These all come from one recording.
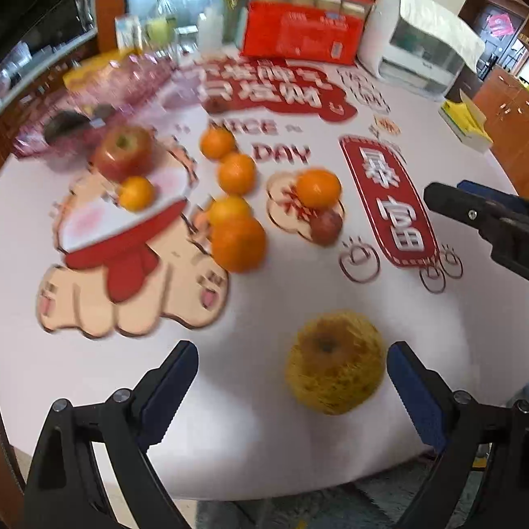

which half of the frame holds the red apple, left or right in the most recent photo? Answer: left
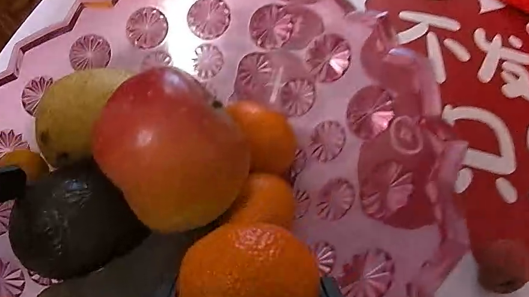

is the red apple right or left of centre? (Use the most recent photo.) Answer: left
